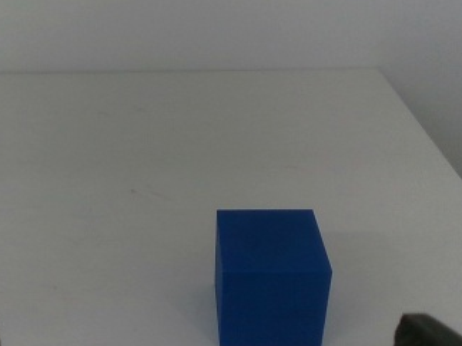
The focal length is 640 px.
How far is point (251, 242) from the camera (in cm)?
31.1
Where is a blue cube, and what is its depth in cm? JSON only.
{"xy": [274, 278], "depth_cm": 29.5}
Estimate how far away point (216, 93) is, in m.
0.59
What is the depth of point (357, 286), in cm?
36.1
